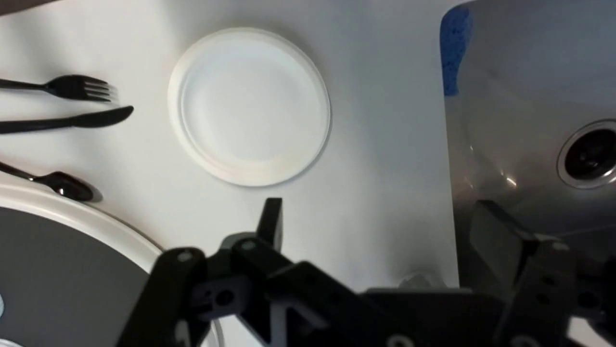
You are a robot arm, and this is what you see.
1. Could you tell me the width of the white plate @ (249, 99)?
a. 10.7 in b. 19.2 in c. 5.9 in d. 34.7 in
c
